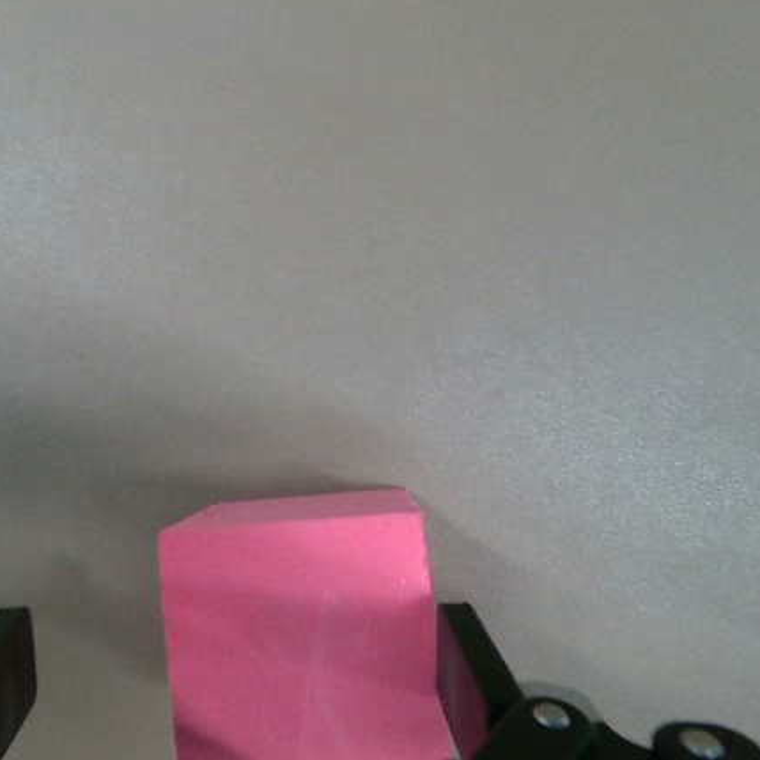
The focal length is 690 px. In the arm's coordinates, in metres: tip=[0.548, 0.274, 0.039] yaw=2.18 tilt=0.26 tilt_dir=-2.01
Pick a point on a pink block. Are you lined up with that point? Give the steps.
Pink block: pixel (300, 612)
Spot straight below the gripper: (236, 615)
Error right in the picture ≈ 0.017 m
Error up in the picture ≈ 0.005 m
Picture right, in the arm's axes = (cos(yaw), sin(yaw)) = (cos(2.18), sin(2.18)) = (-0.572, 0.820)
Picture up, in the arm's axes = (-sin(yaw), cos(yaw)) = (-0.820, -0.572)
Move = error right * picture right + error up * picture up = 0.017 * (-0.572, 0.820) + 0.005 * (-0.820, -0.572) = (-0.014, 0.011) m
Target = tip + move = (0.548, 0.274) + (-0.014, 0.011) = (0.534, 0.285) m
Distance to move = sqrt((-0.014)^2 + 0.011^2) = 0.018 m
Lined up (within 0.02 m)? 0.018 < 0.02, so yes
